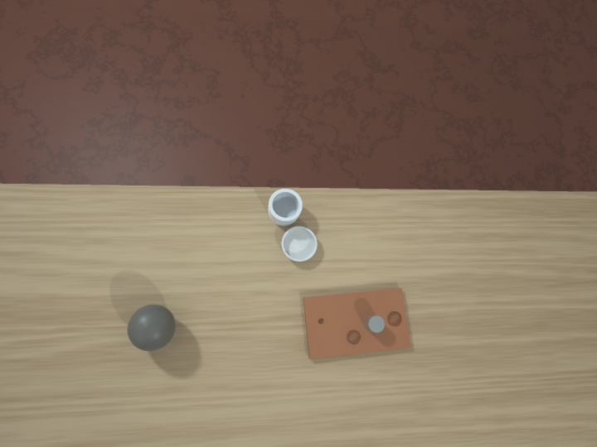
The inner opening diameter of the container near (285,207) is 4 centimetres.
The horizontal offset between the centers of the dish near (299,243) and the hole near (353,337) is 15 centimetres.
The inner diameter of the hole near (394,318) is 2 centimetres.
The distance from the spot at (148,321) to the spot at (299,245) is 22 centimetres.
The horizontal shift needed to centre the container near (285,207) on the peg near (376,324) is 20 centimetres.
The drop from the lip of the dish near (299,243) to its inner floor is 1 centimetre.
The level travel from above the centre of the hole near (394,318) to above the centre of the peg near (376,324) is 3 centimetres.
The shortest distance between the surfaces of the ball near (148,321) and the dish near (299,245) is 17 centimetres.
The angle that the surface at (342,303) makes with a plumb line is 90 degrees.
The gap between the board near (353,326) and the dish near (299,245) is 5 centimetres.
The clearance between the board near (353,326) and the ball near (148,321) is 17 centimetres.
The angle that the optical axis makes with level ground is 75 degrees.
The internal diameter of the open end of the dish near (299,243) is 5 centimetres.
